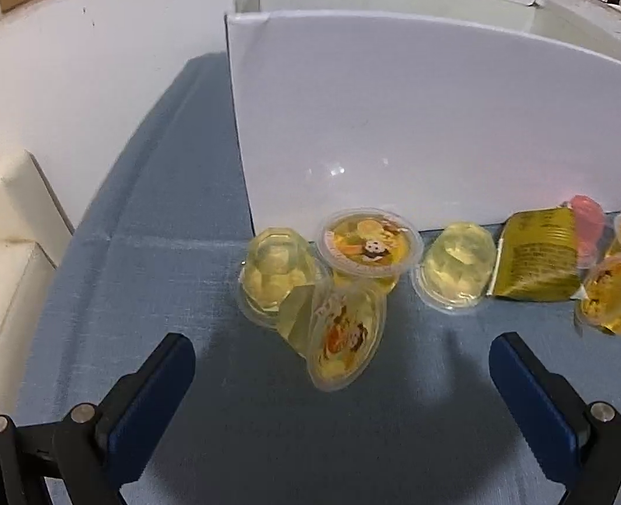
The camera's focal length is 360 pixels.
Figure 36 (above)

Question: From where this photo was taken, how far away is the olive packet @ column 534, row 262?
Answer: Somewhere near 15.1 cm.

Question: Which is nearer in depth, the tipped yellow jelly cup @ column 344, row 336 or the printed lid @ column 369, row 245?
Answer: It looks like the tipped yellow jelly cup is nearer.

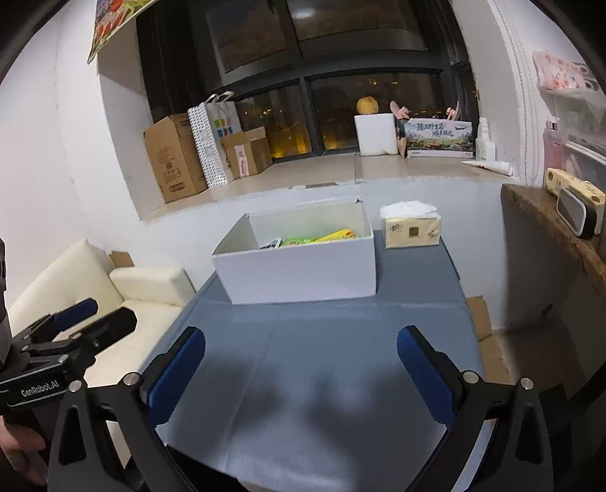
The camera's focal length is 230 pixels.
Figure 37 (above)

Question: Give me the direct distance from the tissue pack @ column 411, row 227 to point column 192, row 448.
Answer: Close to 56.7 cm.

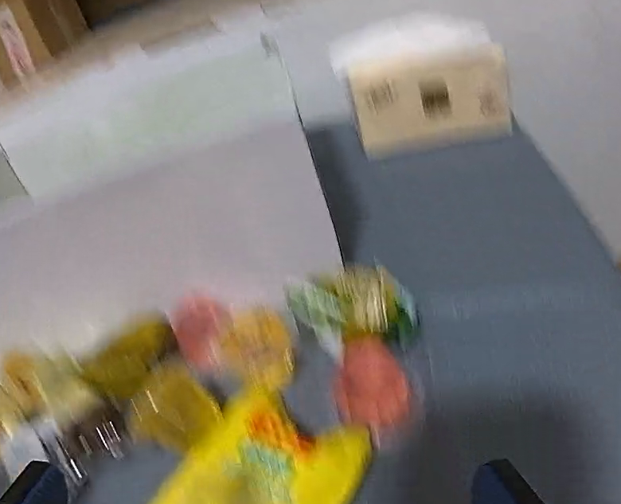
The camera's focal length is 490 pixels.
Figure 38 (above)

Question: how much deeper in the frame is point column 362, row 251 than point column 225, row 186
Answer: 7.9 cm.

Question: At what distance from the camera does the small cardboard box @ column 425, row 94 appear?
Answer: Approximately 37.3 cm.

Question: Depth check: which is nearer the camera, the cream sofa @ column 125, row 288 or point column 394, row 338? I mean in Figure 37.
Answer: Point column 394, row 338 is the nearer one.

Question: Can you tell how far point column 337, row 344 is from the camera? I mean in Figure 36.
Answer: Somewhere near 12.9 cm.

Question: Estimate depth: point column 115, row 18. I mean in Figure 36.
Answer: That's 35.2 cm.

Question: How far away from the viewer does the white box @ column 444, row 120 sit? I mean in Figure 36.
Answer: About 13.5 cm from the camera.

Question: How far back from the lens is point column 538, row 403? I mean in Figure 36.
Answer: Maybe 7.0 cm.

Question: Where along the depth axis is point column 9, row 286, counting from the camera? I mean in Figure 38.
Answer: That's 25.6 cm.

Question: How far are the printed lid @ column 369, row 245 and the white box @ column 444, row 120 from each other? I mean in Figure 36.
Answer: ~6.3 cm

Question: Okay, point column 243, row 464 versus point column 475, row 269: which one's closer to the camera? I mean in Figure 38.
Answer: Looks like point column 243, row 464.

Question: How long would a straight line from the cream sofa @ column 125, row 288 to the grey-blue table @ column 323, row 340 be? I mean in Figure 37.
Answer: roughly 122.6 cm

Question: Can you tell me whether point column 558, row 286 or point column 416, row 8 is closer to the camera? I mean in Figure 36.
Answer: Point column 558, row 286 is closest.

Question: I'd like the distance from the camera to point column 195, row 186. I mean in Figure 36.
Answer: About 22.3 cm from the camera.

